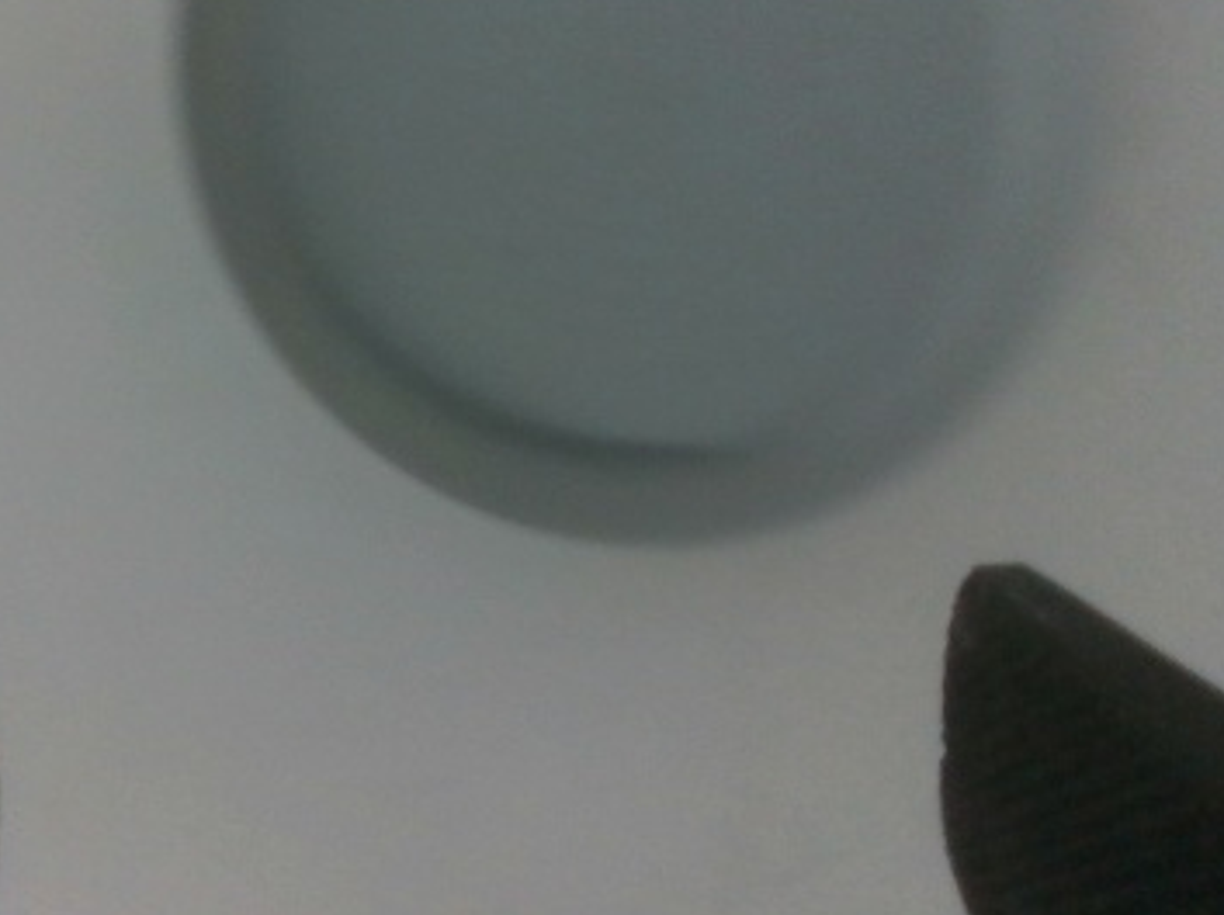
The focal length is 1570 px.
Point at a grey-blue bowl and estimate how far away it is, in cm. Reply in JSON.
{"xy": [622, 88], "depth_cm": 32.5}
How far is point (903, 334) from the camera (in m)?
0.33
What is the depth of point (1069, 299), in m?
0.33
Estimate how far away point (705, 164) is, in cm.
32.6
